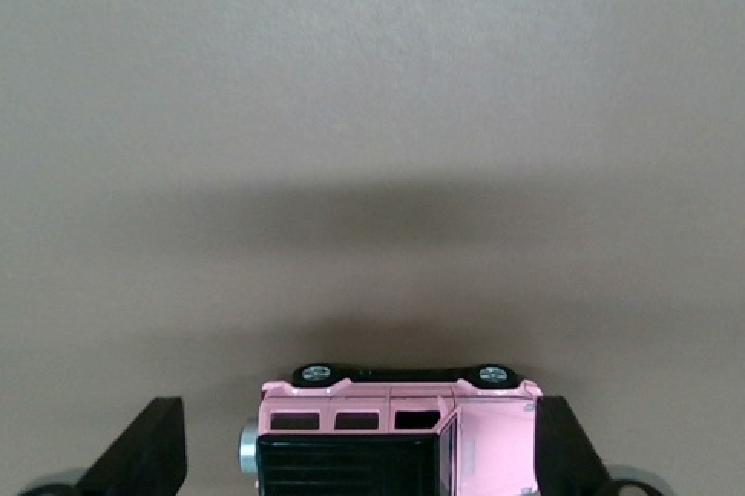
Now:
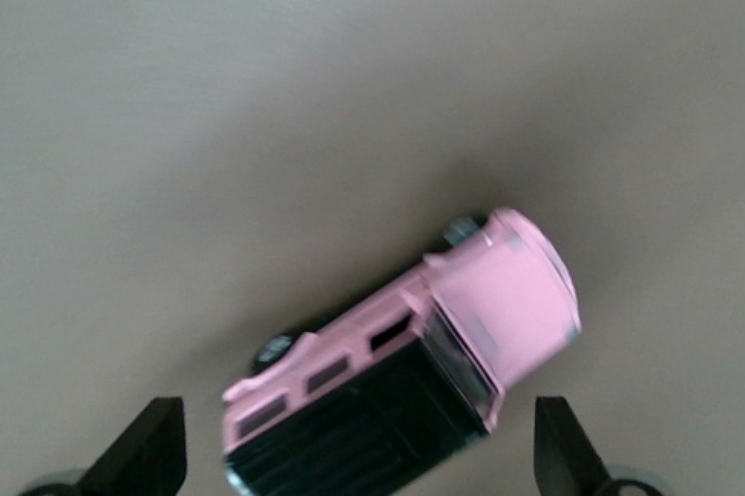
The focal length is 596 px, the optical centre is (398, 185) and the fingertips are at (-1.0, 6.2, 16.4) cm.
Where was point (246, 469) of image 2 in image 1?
[268, 453]
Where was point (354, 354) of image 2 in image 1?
[382, 419]
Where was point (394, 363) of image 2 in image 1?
[409, 443]
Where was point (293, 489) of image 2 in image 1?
[290, 488]
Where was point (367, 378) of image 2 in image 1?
[384, 442]
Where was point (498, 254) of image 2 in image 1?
[512, 407]
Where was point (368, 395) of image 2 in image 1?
[379, 454]
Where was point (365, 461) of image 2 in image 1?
out of view
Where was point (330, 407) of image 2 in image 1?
[348, 447]
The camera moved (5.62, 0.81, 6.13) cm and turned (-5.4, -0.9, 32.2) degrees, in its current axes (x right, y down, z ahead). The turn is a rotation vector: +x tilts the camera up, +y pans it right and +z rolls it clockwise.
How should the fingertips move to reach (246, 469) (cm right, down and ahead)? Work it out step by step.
In image 1: (268, 453)
Lens distortion: small
Without the rotation = (268, 453) rotated by (5.4, 0.9, -32.2) degrees = (423, 414)
Parallax in x = 423 - 246 = 177 px
Pixels from centre = 423 - 398 = 25 px
Depth = (focal length * move right - pixels from centre * move ahead) / parallax = (596 * 5.62 - 25 * 6.13) / 177 = (3349.52 - 153.25) / 177 = 3196.27 / 177 = 18.1 cm
Right of the camera = (x - centre x) * depth / focal length = (246 - 398) * 18.1 / 596 = -4.6 cm
Down from the camera = (y - centre y) * depth / focal length = (469 - 185) * 18.1 / 596 = 8.6 cm
Offset = (right, down, depth) - fingertips = (-4.6, 8.6, 18.1) - (-1.0, 6.2, 16.4) = (-3.6, 2.4, 1.7) cm
If I closed now, would that point be between the fingertips? no
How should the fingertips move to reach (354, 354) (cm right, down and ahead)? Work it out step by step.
In image 1: (382, 419)
Lens distortion: small
Without the rotation = (382, 419) rotated by (5.4, 0.9, -32.2) degrees = (500, 330)
Parallax in x = 500 - 354 = 146 px
Pixels from centre = 500 - 398 = 102 px
Depth = (focal length * move right - pixels from centre * move ahead) / parallax = (596 * 5.62 - 102 * 6.13) / 146 = (3349.52 - 625.26) / 146 = 2724.26 / 146 = 18.7 cm
Right of the camera = (x - centre x) * depth / focal length = (354 - 398) * 18.7 / 596 = -1.4 cm
Down from the camera = (y - centre y) * depth / focal length = (354 - 185) * 18.7 / 596 = 5.3 cm
Offset = (right, down, depth) - fingertips = (-1.4, 5.3, 18.7) - (-1.0, 6.2, 16.4) = (-0.4, -0.9, 2.3) cm
If I closed now, would that point be between the fingertips? no
